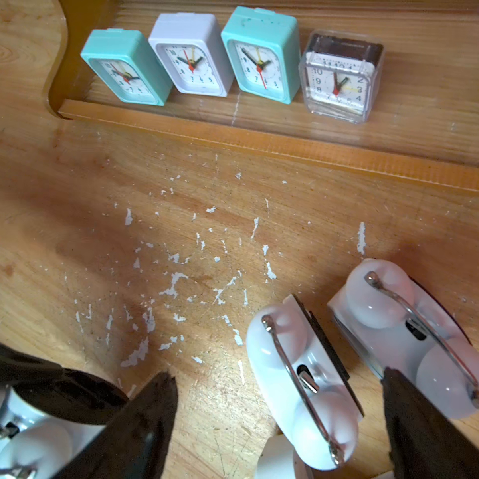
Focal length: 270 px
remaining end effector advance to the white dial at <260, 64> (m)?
Looks like 0.210 metres.
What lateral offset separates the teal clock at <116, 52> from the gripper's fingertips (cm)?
15.2 centimetres left or so.
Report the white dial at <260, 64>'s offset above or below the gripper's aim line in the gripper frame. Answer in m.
The up/down offset of the white dial at <260, 64> from the tool axis, in the gripper frame, is 0.107 metres up.
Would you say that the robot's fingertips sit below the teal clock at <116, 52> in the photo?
Yes.
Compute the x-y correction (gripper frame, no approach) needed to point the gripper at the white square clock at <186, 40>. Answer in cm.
The gripper should go 8.2 centimetres left and 12.3 centimetres up.
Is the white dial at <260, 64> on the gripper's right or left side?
Left, no doubt.
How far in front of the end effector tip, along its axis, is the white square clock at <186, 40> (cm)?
Approx. 21.5 centimetres.
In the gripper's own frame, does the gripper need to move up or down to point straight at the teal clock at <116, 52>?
In gripper coordinates, the vertical direction toward the teal clock at <116, 52> is up.
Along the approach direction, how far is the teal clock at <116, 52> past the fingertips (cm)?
Around 22.9 centimetres forward.
